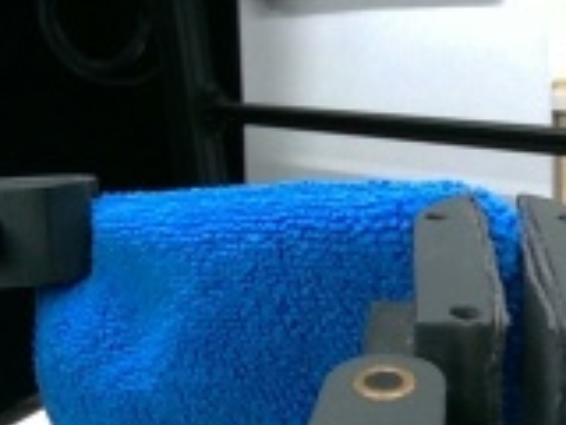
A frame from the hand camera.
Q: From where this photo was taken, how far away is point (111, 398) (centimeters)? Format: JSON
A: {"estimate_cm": 18.1}
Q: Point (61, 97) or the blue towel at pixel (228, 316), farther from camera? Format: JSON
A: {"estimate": "point (61, 97)"}
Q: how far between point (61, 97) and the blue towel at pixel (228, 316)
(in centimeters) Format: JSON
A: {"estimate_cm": 157.3}
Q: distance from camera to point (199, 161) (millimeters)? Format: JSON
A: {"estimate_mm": 1714}
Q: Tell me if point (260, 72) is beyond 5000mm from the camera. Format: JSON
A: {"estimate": false}
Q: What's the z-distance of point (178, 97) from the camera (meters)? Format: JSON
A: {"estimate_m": 1.679}
